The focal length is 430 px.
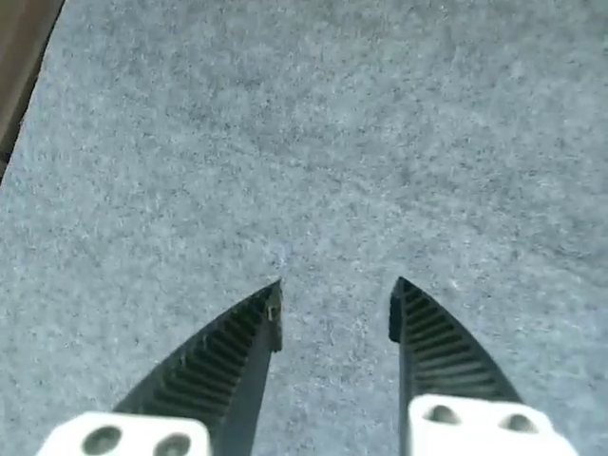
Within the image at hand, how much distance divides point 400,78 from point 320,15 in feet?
0.199

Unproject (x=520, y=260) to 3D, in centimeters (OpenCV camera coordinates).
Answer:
(10.2, 1.6, 20.3)

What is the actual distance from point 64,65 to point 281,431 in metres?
0.284

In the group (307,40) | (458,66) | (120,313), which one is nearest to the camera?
(458,66)

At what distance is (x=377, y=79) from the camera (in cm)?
23.1

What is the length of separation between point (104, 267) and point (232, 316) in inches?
7.97

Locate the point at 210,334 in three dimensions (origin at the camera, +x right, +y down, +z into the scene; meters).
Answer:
(-0.022, 0.026, 0.103)

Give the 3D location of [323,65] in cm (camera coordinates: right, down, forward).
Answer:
(1.1, -9.1, 24.1)

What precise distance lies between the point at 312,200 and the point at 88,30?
0.205 metres

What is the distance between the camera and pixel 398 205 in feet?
0.730

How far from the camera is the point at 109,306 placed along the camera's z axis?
27.7 centimetres

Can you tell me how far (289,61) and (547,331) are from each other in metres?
0.194

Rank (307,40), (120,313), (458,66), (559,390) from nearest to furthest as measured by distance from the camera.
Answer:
(559,390)
(458,66)
(307,40)
(120,313)

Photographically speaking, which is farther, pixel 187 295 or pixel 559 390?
pixel 187 295

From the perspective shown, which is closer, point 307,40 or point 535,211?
point 535,211

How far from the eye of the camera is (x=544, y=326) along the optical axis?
198 millimetres

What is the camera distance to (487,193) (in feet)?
0.686

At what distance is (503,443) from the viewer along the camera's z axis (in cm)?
7.2

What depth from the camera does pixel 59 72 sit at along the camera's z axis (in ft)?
1.001

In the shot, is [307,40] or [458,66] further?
[307,40]

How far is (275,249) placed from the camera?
0.796 ft

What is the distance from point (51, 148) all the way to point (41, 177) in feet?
0.070

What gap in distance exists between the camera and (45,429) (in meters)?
0.286
